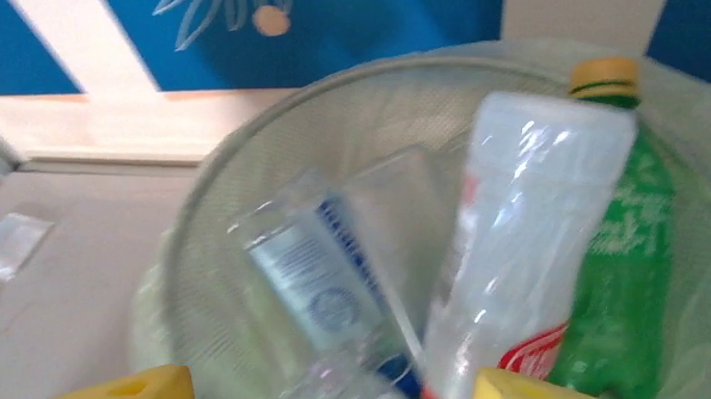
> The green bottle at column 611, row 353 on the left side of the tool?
no
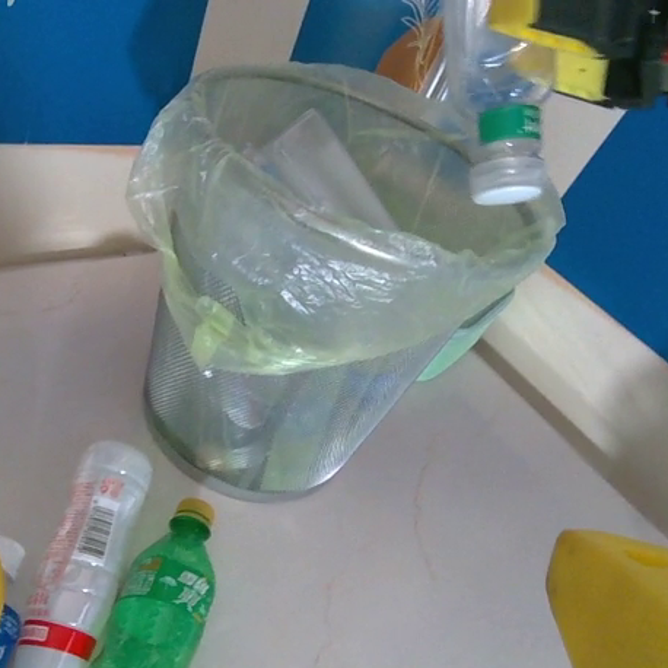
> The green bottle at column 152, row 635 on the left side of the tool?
yes
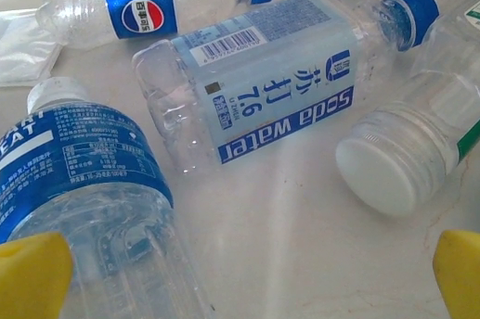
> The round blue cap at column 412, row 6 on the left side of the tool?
no
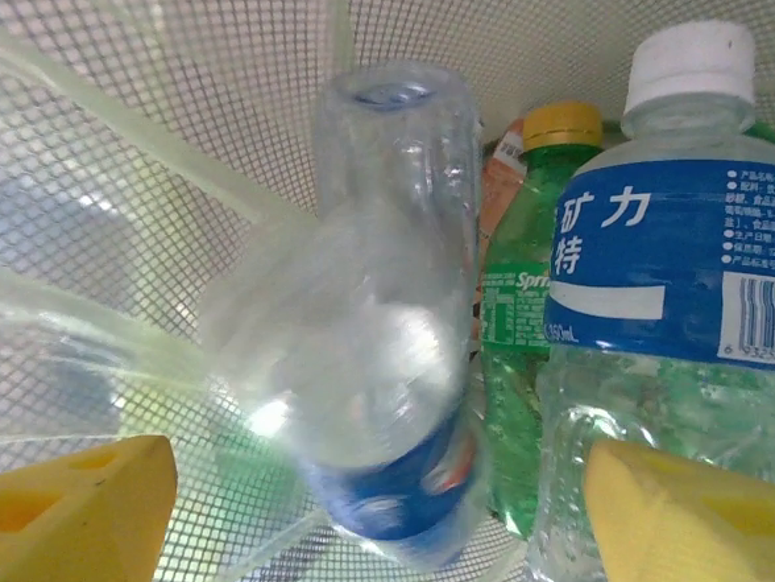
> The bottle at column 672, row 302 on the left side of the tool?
no
